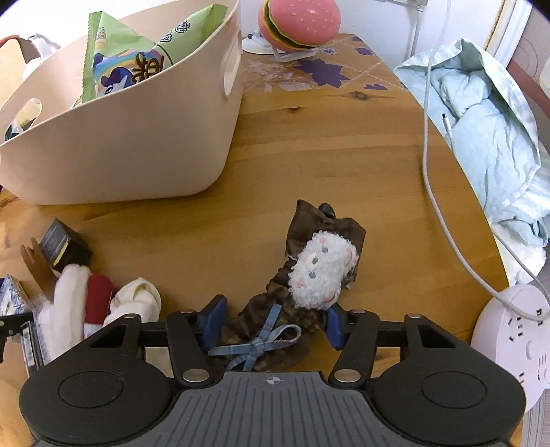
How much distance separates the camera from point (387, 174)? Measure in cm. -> 20.7 cm
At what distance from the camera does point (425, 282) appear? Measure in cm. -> 16.9 cm
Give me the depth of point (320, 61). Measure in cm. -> 28.6 cm
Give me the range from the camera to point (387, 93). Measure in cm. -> 25.7 cm
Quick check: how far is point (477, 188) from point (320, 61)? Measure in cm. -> 27.3 cm
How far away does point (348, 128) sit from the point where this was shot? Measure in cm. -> 22.9 cm
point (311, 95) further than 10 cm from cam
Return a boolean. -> True
